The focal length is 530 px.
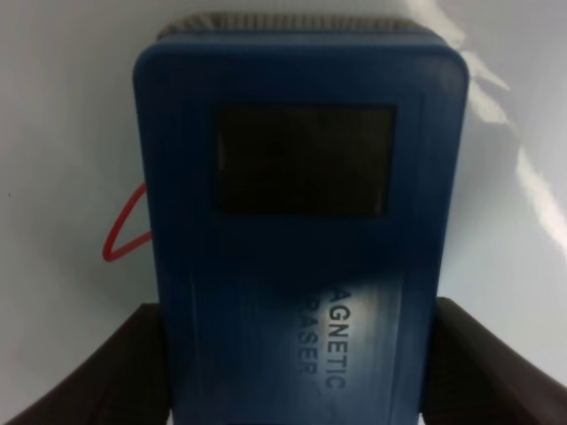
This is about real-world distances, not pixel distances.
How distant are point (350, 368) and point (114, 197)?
66mm

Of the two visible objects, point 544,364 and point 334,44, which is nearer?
point 334,44

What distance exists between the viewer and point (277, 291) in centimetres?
10.2

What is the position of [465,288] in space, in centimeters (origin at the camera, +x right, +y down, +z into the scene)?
(4.6, 1.8, 13.3)

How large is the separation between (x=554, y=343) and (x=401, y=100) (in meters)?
0.088

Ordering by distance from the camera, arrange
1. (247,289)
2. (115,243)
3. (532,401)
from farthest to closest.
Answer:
(115,243) > (247,289) > (532,401)

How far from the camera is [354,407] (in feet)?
0.368

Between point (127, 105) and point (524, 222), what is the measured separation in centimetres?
9.4

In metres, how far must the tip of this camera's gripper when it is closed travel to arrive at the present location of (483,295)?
0.049

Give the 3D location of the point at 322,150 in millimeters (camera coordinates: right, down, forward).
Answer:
(7, -11, 93)

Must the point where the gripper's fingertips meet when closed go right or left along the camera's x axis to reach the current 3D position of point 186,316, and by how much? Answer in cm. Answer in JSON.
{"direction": "left", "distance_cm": 2.3}

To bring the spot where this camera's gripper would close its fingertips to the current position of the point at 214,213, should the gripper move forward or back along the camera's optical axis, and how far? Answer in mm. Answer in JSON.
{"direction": "back", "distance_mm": 23}

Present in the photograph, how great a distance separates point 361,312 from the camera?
10.4 centimetres

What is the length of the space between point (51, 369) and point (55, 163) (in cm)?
6.1

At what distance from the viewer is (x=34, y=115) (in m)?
0.118

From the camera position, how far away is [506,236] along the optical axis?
12.7 centimetres

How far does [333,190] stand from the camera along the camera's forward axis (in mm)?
95

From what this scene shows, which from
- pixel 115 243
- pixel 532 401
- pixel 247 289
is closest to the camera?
pixel 532 401

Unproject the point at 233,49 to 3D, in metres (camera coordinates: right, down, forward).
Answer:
(-0.008, -0.027, 0.087)

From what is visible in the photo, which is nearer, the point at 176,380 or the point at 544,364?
the point at 176,380

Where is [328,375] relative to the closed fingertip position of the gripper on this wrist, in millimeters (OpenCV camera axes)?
(5, 2, -10)

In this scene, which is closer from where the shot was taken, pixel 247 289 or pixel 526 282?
pixel 247 289

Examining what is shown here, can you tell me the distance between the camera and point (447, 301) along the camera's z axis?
12.0 centimetres

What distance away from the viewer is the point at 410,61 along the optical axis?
0.287ft

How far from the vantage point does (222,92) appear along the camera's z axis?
0.089m

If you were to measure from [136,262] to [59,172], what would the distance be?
0.028m
